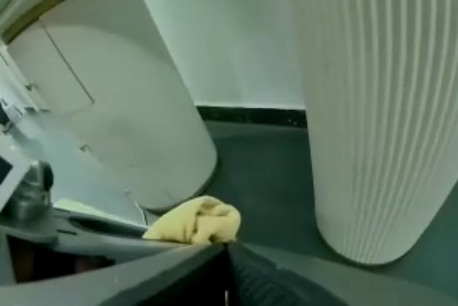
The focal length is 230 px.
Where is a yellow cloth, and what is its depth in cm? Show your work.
Pixel: (203, 221)
Endpoints: (157, 219), (239, 219)
Span in the image = 239 − 157 = 82 px
Actual span ≈ 6.4 cm
Depth = focal length × actual span ÷ span in the image = 230 × 6.4 ÷ 82 = 18.0 cm
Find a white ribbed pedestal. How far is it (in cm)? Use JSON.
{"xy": [419, 3], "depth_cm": 13.2}
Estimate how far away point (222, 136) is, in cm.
102.1
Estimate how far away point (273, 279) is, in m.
0.072
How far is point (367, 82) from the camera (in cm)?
20.6
